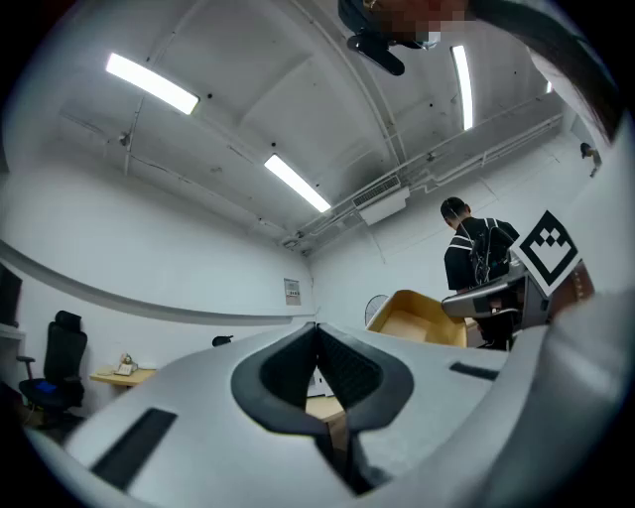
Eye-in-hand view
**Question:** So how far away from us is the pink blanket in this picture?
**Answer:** I don't see a pink blanket.

